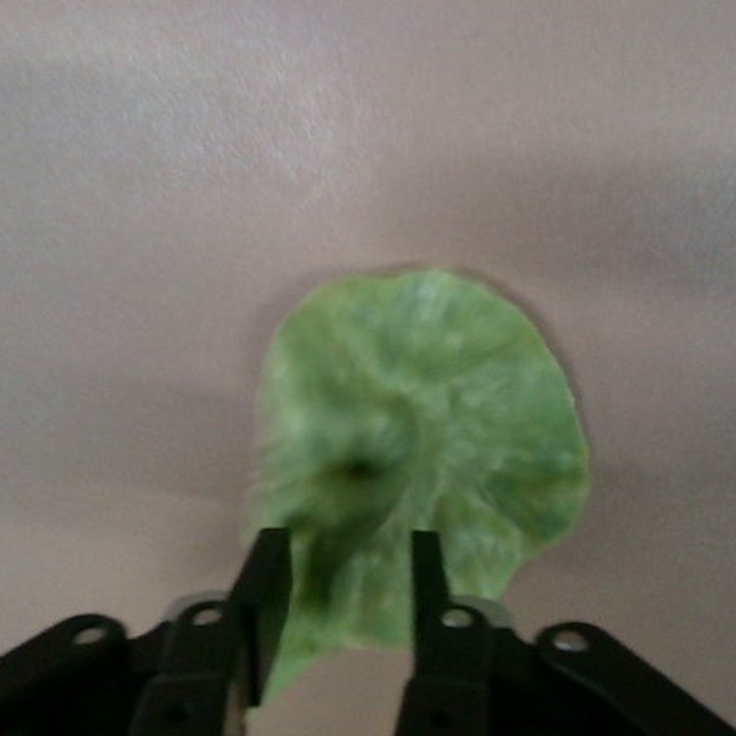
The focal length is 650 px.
Tell me the sideways offset of the lettuce at [425, 435] relative to the end effector. In metres, please. Reply in plain English.
Answer: Taken left-right from the claw, the lettuce at [425, 435] is located 0.021 meters to the right.
How deep is the lettuce at [425, 435] relative to the fingertips, in the gripper's pointing direction? In metres, please. Reply in plain English.
Answer: In the pointing direction, the distance still to close between the jaws and the lettuce at [425, 435] is 0.021 meters.
